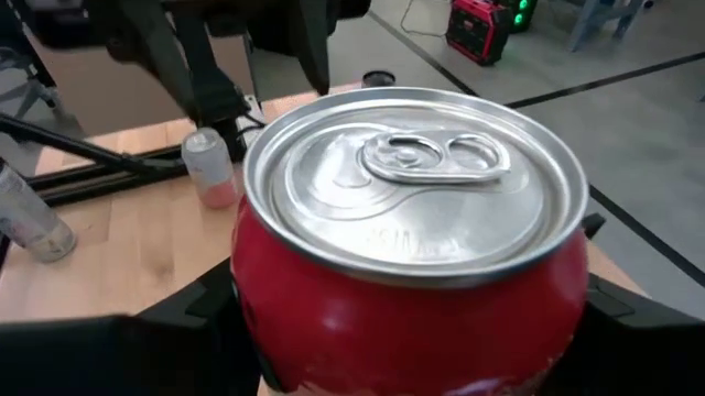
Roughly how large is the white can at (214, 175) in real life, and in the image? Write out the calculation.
Actual size ≈ 13.0 cm
Edge pixels: (195, 130), (227, 205)
Size in pixels = √((227 - 195)² + (205 - 130)²) = 82 px
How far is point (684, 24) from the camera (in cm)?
310.6
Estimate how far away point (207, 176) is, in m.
0.54
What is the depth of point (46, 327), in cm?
3.7
